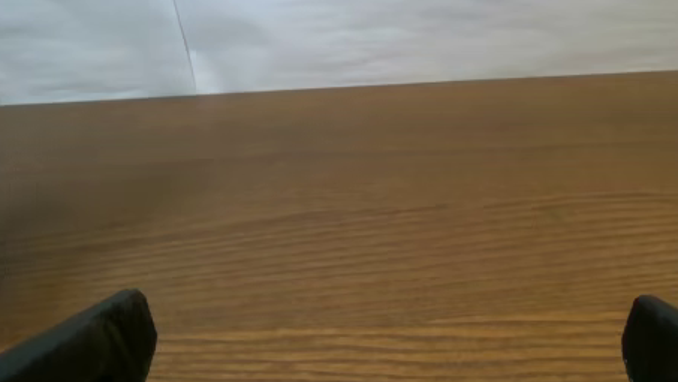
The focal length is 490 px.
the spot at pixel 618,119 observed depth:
50.9 centimeters
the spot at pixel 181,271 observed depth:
38.3 centimeters
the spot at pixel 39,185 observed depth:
50.6 centimeters
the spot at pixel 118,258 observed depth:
40.3 centimeters
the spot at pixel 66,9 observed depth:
60.3 centimeters
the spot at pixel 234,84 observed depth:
64.9 centimeters
